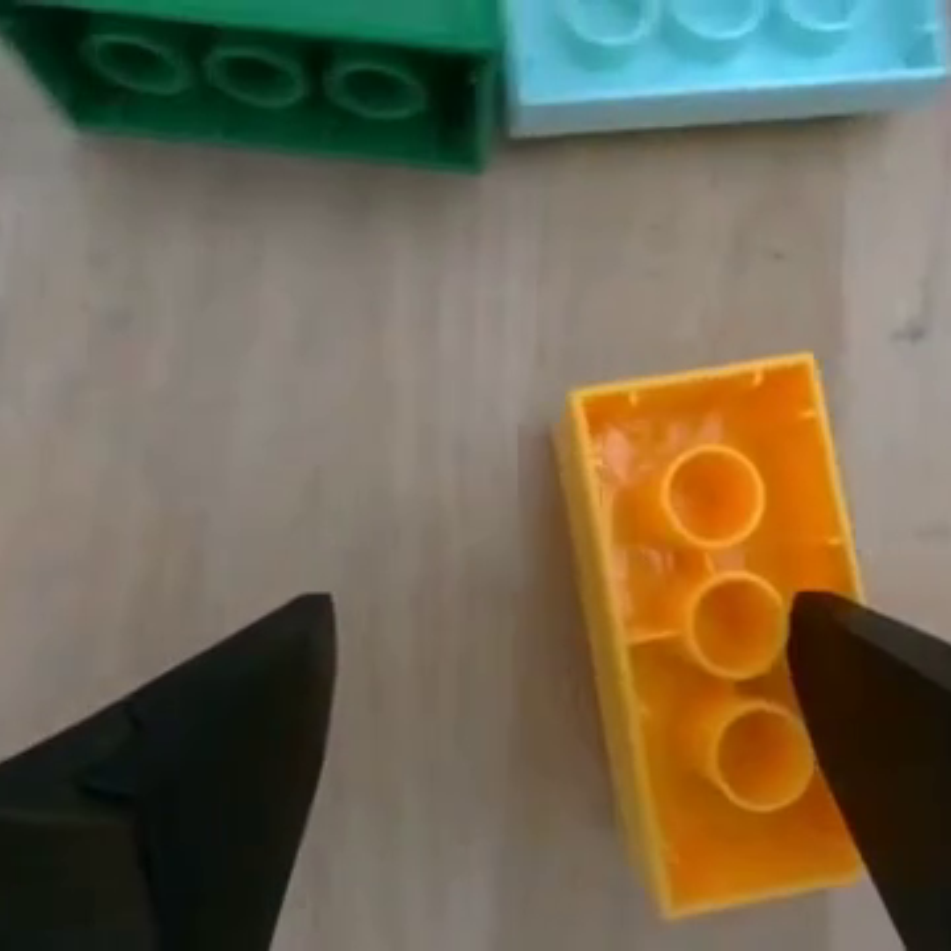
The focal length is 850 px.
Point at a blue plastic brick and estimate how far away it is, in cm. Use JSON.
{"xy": [624, 64], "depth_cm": 12.2}
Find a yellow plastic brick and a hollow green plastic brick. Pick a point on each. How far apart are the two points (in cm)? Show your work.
Yellow plastic brick: at (696, 450), depth ~ 10.8 cm
Hollow green plastic brick: at (320, 77), depth ~ 11.7 cm
Difference in the image plane ~ 7.2 cm
Depth difference = 11.7 - 10.8 = 0.9 cm
Distance = sqrt(difference in the image plane**2 + depth difference**2) = sqrt(7.2**2 + 0.9**2) = 7.3 cm
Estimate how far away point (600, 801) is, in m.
0.12
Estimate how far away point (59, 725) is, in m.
0.12
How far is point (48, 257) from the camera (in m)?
0.13
